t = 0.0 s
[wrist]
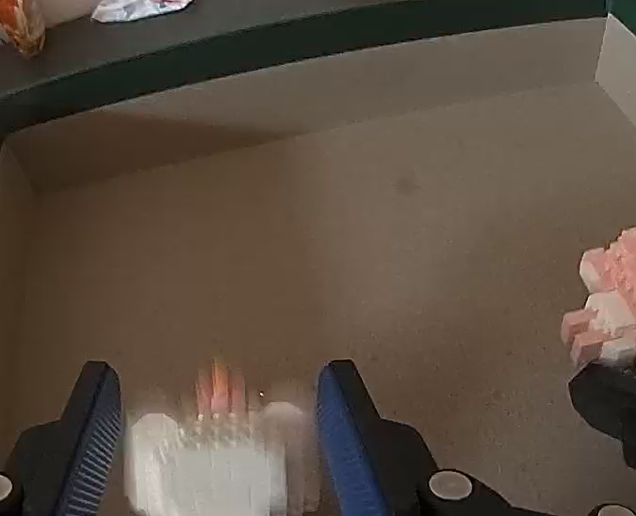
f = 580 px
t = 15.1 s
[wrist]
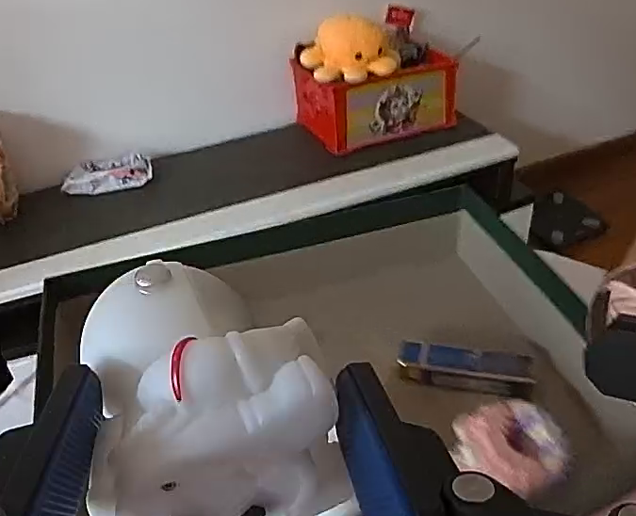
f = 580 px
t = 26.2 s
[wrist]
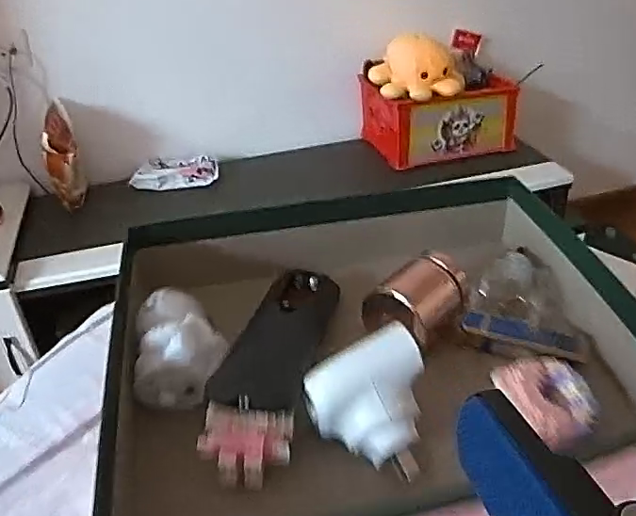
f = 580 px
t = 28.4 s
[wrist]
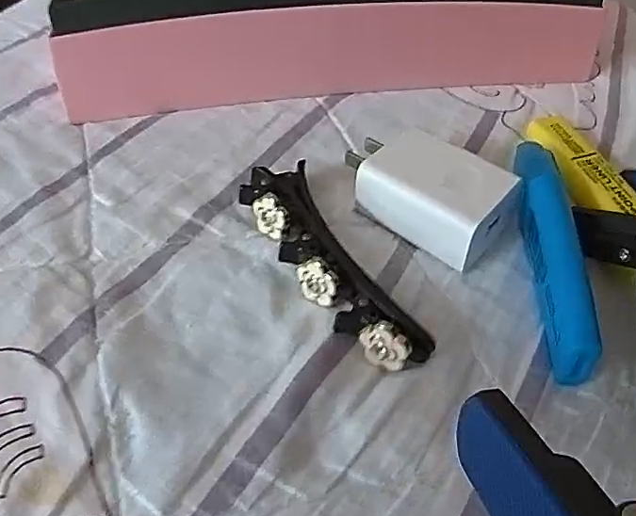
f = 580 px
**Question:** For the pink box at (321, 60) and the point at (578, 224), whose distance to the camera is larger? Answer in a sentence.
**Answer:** It would be the pink box at (321, 60).

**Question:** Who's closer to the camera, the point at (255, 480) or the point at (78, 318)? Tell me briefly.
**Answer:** Looks like the point at (255, 480).

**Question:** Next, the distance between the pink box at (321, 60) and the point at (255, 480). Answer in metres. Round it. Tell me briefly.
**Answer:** Close to 0.19 metres.

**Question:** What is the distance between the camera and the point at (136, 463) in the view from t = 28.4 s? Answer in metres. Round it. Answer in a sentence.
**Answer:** Its depth is about 0.14 metres.

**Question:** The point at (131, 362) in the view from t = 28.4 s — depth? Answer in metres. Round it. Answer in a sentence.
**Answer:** That's 0.16 metres.

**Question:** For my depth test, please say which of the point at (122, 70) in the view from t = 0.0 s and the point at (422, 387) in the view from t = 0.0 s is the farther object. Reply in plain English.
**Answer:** Probably the point at (122, 70) in the view from t = 0.0 s.

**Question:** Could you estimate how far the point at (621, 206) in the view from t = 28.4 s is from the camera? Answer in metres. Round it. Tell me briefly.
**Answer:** About 0.20 metres.

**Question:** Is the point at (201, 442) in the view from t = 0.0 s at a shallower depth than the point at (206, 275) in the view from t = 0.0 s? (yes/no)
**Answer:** yes

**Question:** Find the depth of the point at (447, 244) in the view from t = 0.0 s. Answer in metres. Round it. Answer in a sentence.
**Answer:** The point at (447, 244) in the view from t = 0.0 s sits about 0.20 metres away.

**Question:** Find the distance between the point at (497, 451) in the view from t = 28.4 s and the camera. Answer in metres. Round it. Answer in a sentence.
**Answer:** It's 0.10 metres away.

